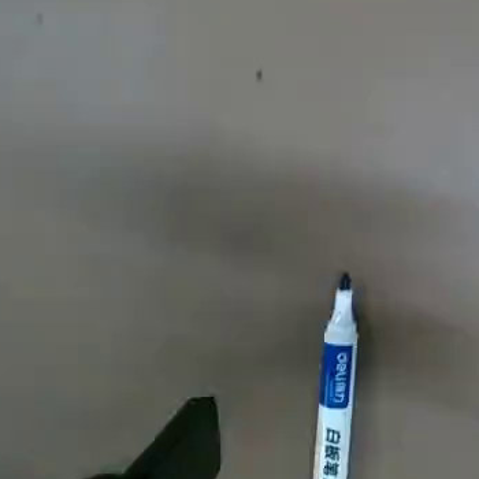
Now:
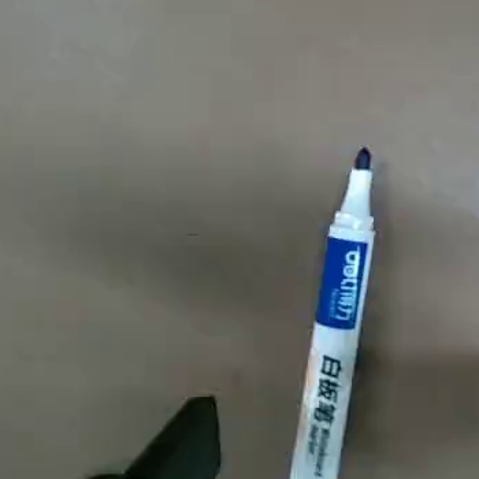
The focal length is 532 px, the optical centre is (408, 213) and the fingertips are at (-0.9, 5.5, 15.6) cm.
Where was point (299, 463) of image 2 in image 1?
out of view
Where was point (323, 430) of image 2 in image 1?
out of view
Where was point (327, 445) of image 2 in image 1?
out of view
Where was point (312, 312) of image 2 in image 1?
[317, 394]
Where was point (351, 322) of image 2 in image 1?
[345, 403]
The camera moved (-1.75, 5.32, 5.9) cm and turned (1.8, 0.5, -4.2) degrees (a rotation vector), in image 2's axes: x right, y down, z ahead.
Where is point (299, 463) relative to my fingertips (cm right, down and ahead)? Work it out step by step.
Same point in image 1: out of view, so can't triangulate
Depth ≈ 17.0 cm
Right of the camera = (x - centre x) * depth / focal length = (299 - 408) * 17.0 / 532 = -3.5 cm
Down from the camera = (y - centre y) * depth / focal length = (463 - 213) * 17.0 / 532 = 8.0 cm
Offset = (right, down, depth) - fingertips = (-3.5, 8.0, 17.0) - (-0.9, 5.5, 15.6) = (-2.6, 2.5, 1.4) cm
Would the fingertips close on that exact spot? no
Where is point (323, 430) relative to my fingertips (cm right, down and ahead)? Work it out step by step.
Same point in image 1: out of view, so can't triangulate
Depth ≈ 16.9 cm
Right of the camera = (x - centre x) * depth / focal length = (323 - 408) * 16.9 / 532 = -2.7 cm
Down from the camera = (y - centre y) * depth / focal length = (430 - 213) * 16.9 / 532 = 6.9 cm
Offset = (right, down, depth) - fingertips = (-2.7, 6.9, 16.9) - (-0.9, 5.5, 15.6) = (-1.8, 1.4, 1.3) cm
Would the fingertips close on that exact spot? maybe
